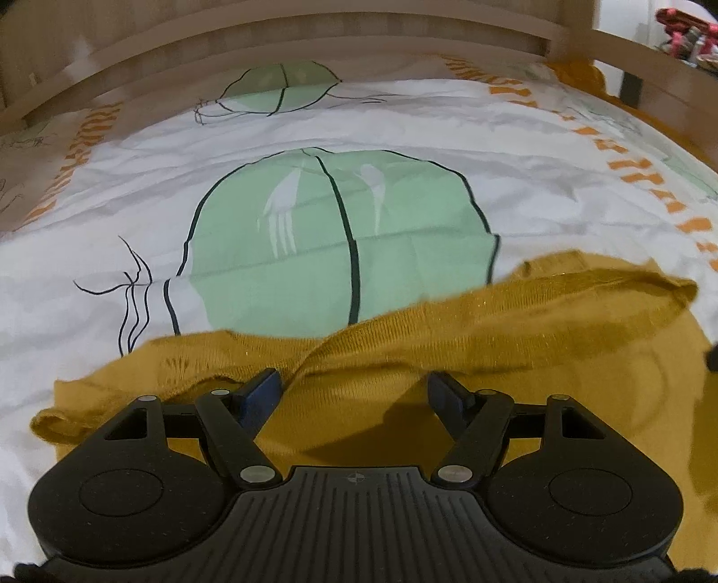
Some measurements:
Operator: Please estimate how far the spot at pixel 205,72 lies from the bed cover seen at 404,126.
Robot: Roughly 61.7 centimetres.
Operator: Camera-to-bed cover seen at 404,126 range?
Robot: The depth is 33.4 centimetres.
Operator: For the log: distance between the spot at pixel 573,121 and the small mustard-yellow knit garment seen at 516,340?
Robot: Roughly 41.7 centimetres in a straight line.
